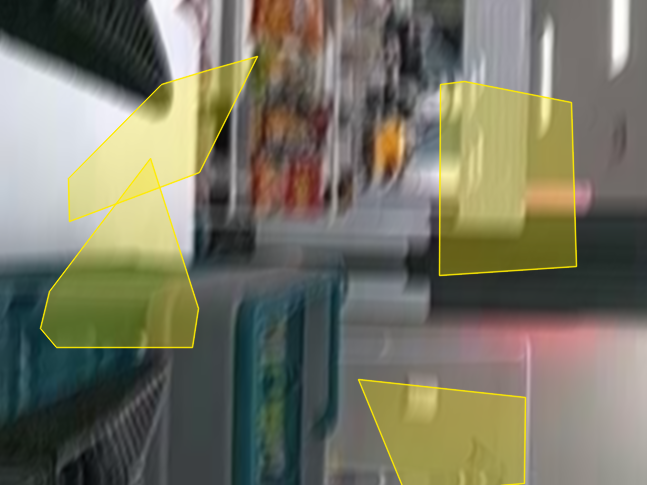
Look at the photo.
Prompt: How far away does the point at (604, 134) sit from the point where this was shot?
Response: The distance between the camera and the point at (604, 134) comes out to 407 cm.

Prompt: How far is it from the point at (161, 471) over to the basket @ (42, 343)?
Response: Measured in 3D, the distance from the point at (161, 471) to the basket @ (42, 343) is 10 cm.

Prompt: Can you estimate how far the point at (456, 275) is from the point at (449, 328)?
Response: The point at (449, 328) and the point at (456, 275) are 81 cm apart.

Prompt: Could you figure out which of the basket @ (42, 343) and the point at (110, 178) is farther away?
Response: Of the basket @ (42, 343) and the point at (110, 178), the one farther from the camera is the point at (110, 178).

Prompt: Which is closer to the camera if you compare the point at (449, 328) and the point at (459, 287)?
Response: Of the two, the point at (449, 328) and the point at (459, 287), the one nearest the camera is the point at (459, 287).

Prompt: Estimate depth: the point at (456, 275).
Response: The camera sees the point at (456, 275) at a depth of 149 cm.

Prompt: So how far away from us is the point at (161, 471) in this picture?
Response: From the viewpoint of this photo, the point at (161, 471) is 28 cm away.

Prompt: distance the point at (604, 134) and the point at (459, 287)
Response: Measured in 3D, the distance from the point at (604, 134) to the point at (459, 287) is 332 cm.

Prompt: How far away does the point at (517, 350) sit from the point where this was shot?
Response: The point at (517, 350) has a depth from the camera of 215 cm.

